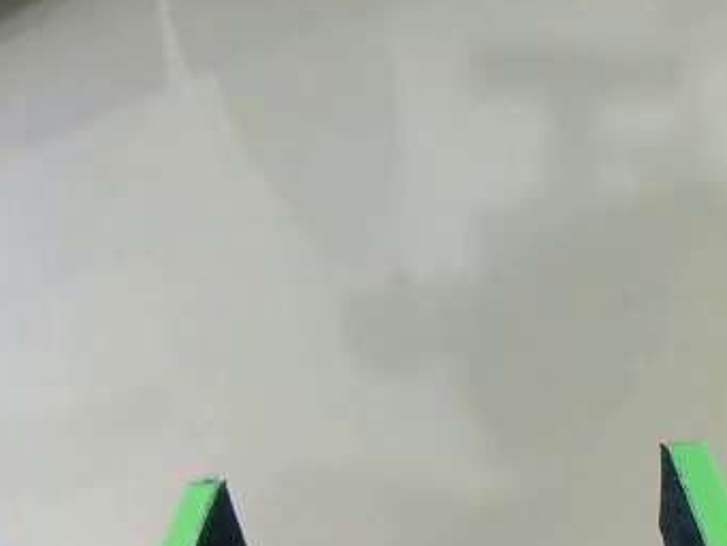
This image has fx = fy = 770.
1. what depth is the spot at (461,491) at
Give it in m.
about 0.35 m
2. what depth is the spot at (429,370) at
Give it in m.
about 0.34 m
3. what depth is the spot at (139,510) at
Give it in m.
about 0.40 m
4. what depth is the spot at (711,94) at
Give it in m.
about 0.29 m
